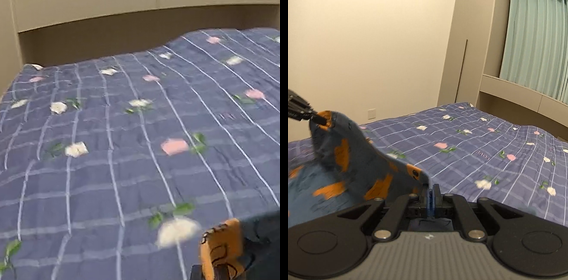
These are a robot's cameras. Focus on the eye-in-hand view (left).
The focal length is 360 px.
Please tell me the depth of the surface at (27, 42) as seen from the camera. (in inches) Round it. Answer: 70 inches
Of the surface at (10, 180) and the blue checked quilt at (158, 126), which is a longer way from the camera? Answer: The blue checked quilt at (158, 126)
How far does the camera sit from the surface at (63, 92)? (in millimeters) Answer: 965 millimeters
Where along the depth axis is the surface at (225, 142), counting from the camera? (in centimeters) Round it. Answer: 60 centimeters
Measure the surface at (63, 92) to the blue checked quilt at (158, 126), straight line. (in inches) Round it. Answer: 15 inches
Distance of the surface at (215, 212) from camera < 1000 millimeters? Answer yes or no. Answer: Yes
